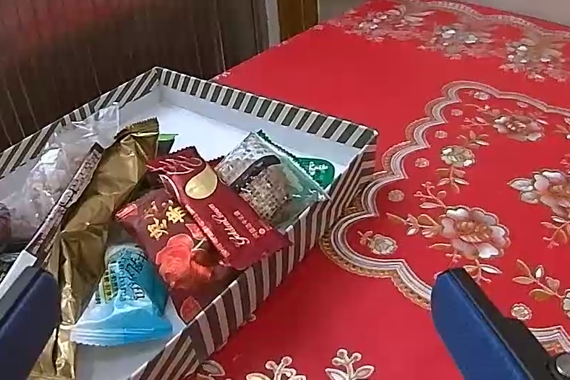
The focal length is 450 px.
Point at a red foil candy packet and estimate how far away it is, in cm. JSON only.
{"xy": [231, 224], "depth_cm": 21.3}
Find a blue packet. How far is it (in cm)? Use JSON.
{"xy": [126, 306], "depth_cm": 20.1}
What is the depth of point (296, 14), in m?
0.839
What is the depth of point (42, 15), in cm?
51.5
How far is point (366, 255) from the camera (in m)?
0.247
